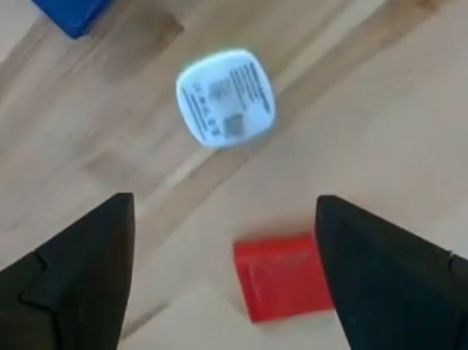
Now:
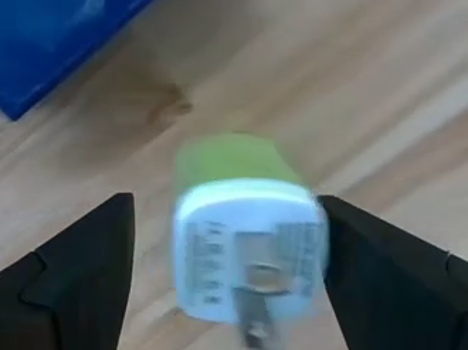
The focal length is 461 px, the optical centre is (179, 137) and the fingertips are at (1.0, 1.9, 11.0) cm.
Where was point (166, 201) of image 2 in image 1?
[172, 92]
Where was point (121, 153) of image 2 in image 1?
[143, 63]
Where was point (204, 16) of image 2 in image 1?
out of view
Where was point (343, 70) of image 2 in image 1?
out of view
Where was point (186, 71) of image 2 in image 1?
[177, 5]
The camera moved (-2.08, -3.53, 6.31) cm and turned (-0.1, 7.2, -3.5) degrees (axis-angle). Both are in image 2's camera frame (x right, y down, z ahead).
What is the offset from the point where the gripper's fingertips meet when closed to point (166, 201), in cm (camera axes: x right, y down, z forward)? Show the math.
Match in image 1: (172, 92)
Lens distortion: small
Without the rotation = (172, 92) rotated by (0.1, -7.2, 3.5) degrees = (116, 89)
Parallax in y = 89 - 201 = -112 px
Pixels from centre = 89 - 137 = -48 px
Depth = (focal length * move down - pixels from centre * move ahead) / parallax = (461 * (-3.53) - (-48) * 6.31) / (-112) = (-1627.33 - (-302.88)) / (-112) = -1324.45 / (-112) = 11.8 cm
Right of the camera = (x - centre x) * depth / focal length = (166 - 179) * 11.8 / 461 = -0.3 cm
Down from the camera = (y - centre y) * depth / focal length = (201 - 137) * 11.8 / 461 = 1.6 cm
From the fingertips = (right, down, depth) - fingertips = (-0.3, 1.6, 11.8) - (1.0, 1.9, 11.0) = (-1.3, -0.3, 0.8) cm
Between the fingers? maybe
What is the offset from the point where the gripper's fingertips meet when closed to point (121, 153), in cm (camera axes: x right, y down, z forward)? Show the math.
Match in image 1: (143, 63)
Lens distortion: small
Without the rotation = (143, 63) rotated by (0.1, -7.2, 3.5) degrees = (89, 57)
Parallax in y = 57 - 153 = -96 px
Pixels from centre = 57 - 137 = -80 px
Depth = (focal length * move down - pixels from centre * move ahead) / parallax = (461 * (-3.53) - (-80) * 6.31) / (-96) = (-1627.33 - (-504.8)) / (-96) = -1122.53 / (-96) = 11.7 cm
Right of the camera = (x - centre x) * depth / focal length = (121 - 179) * 11.7 / 461 = -1.5 cm
Down from the camera = (y - centre y) * depth / focal length = (153 - 137) * 11.7 / 461 = 0.4 cm
From the fingertips = (right, down, depth) - fingertips = (-1.5, 0.4, 11.7) - (1.0, 1.9, 11.0) = (-2.5, -1.5, 0.7) cm
Between the fingers? maybe
